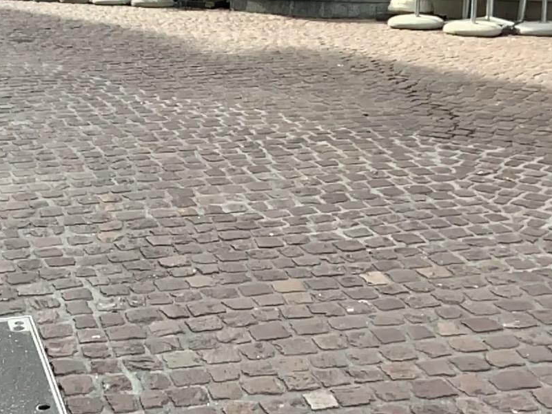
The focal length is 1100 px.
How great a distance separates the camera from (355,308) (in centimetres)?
332

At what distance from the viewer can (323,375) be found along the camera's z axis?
9.45ft

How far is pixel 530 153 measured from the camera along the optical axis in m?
5.11

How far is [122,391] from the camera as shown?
2743 millimetres

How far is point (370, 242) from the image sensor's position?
12.9ft

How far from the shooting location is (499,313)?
3.33m

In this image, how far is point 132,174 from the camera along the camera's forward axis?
4637 mm

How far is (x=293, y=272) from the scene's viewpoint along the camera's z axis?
3595 mm
